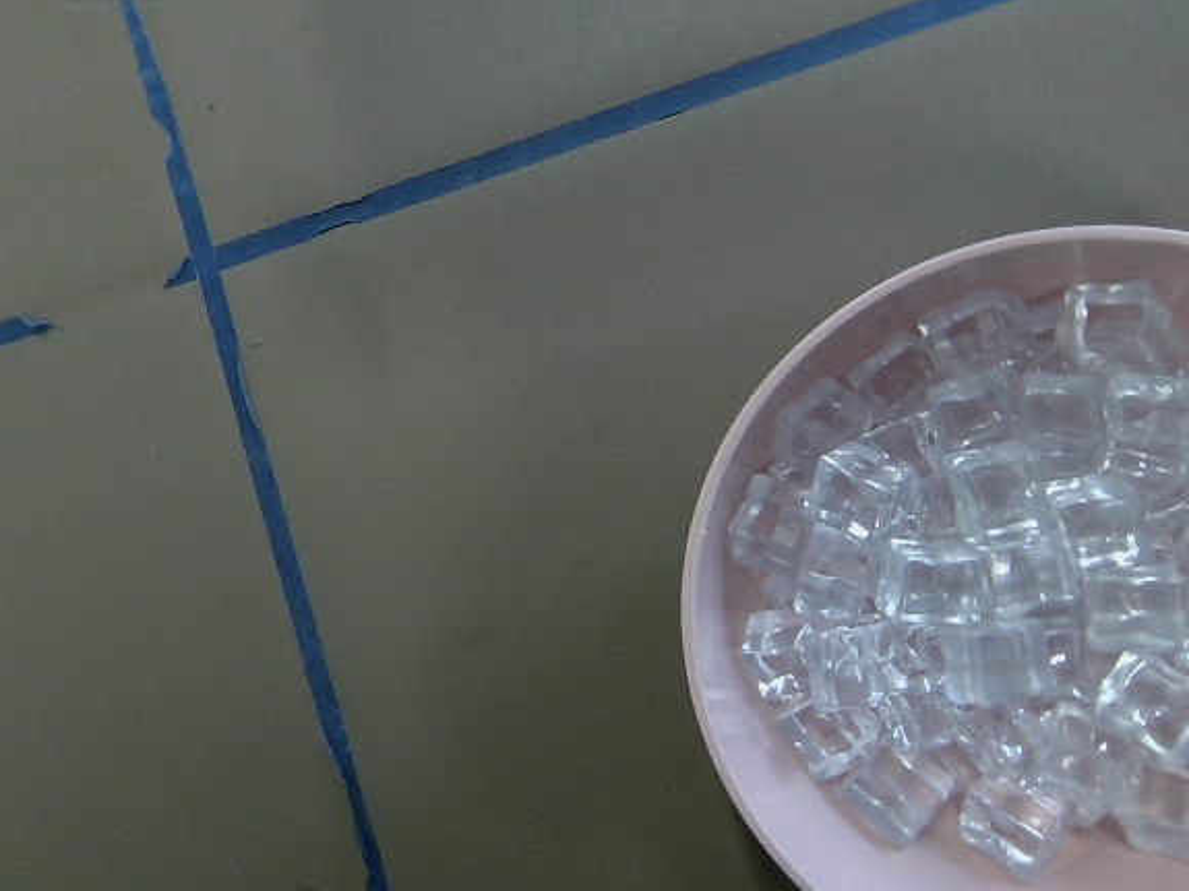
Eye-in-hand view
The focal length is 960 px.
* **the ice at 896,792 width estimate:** 26 millimeters
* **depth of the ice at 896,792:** 297 millimeters
